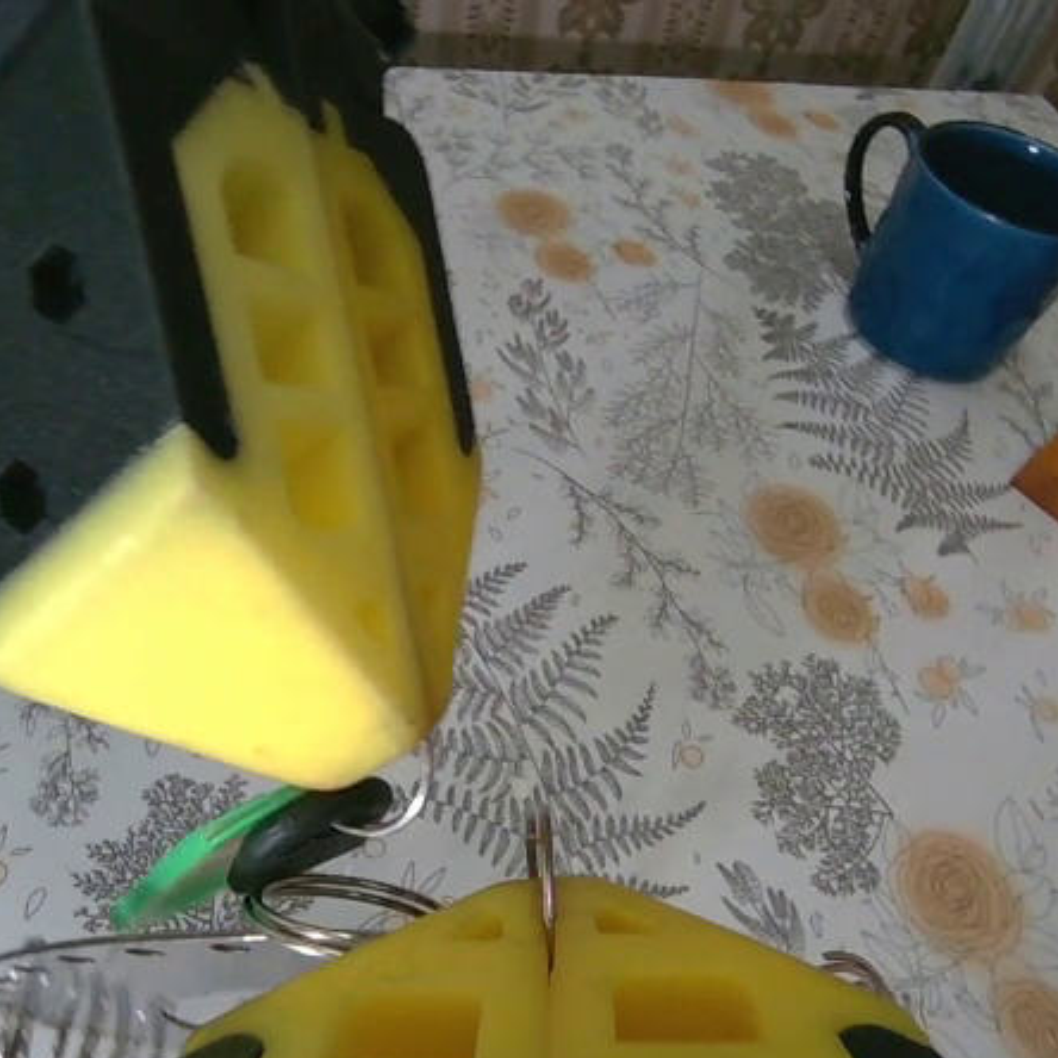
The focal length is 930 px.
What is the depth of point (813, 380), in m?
0.427
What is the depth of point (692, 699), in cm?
31.4
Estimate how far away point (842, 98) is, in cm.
61.2
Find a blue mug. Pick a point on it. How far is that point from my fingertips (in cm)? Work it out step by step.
Where the fingertips would meet: at (547, 925), depth: about 9.3 cm
Blue mug: at (944, 320), depth: about 41.4 cm
Forward = object depth - fingertip depth = 41.4 - 9.3 = 32.1 cm
Right of the fingertips: about 18.2 cm
Down from the fingertips: about -14.8 cm
Straight-line distance = sqrt(forward^2 + right^2 + down^2) = sqrt(32.1^2 + 18.2^2 + (-14.8)^2) = 39.8 cm
